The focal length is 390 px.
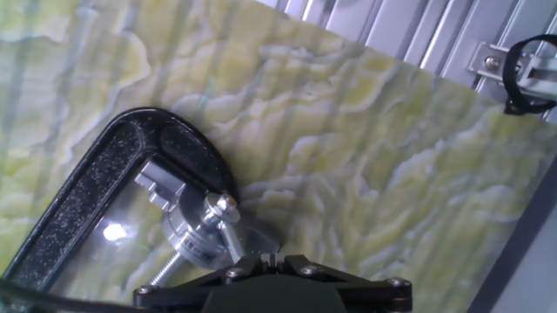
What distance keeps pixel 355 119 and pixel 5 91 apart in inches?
12.36

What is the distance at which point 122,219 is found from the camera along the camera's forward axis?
1.258 feet

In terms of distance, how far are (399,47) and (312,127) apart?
10.7cm

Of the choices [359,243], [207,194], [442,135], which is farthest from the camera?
[359,243]

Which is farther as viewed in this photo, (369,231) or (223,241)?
(369,231)

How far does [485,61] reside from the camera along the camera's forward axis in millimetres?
359

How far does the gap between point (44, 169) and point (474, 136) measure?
410 mm

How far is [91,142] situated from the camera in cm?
36.2

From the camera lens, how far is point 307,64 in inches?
13.97

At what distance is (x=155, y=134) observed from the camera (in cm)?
35.0

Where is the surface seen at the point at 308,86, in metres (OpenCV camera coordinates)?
(0.025, -0.061, 0.360)

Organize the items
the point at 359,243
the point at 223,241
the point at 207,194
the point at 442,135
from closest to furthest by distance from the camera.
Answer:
the point at 223,241 < the point at 207,194 < the point at 442,135 < the point at 359,243

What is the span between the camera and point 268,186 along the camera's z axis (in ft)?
1.262

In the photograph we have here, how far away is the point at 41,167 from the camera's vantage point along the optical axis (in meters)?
0.366

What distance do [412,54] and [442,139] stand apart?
8.9cm

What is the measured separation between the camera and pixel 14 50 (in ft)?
1.106

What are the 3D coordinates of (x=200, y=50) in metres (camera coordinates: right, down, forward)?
(-0.071, -0.090, 0.346)

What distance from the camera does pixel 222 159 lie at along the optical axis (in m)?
0.359

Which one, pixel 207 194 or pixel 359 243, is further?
pixel 359 243

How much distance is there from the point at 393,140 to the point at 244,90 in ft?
0.495

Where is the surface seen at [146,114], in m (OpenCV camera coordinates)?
(-0.118, -0.034, 0.347)

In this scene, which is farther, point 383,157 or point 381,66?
point 383,157

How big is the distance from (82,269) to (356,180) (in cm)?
28.9
